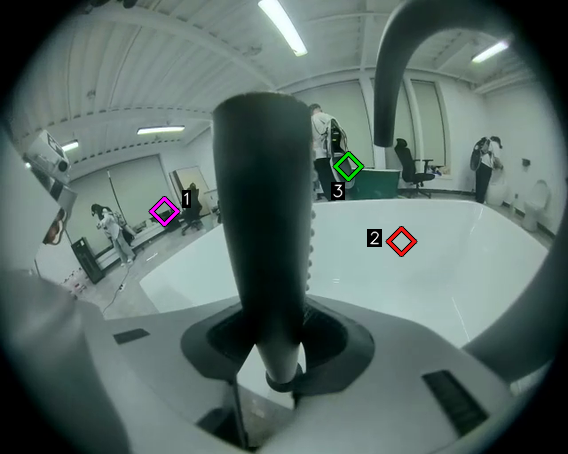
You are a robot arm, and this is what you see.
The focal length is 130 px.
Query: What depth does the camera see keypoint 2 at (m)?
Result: About 0.50 meters
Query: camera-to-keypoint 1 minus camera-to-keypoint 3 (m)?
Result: About 1.89 meters
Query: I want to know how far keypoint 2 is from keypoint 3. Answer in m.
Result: About 1.34 meters
